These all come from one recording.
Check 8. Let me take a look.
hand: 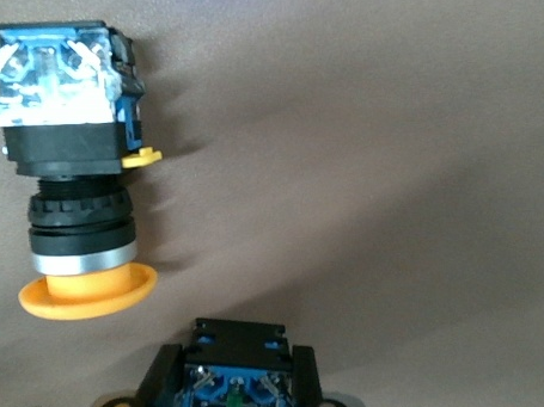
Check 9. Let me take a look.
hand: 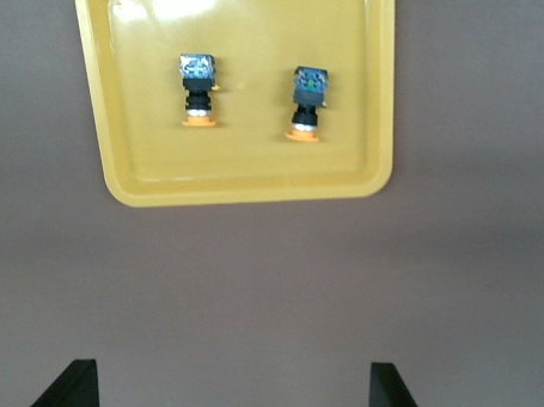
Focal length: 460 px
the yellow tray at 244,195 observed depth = 550 mm.
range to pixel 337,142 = 548 mm.
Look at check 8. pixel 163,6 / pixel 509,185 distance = 127 mm.
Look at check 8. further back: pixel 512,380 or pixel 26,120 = Pixel 512,380.
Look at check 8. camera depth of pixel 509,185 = 157 mm.
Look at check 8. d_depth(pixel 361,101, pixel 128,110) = 20 mm.
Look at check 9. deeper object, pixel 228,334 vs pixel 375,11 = Pixel 228,334.
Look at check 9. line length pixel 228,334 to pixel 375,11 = 440 mm.
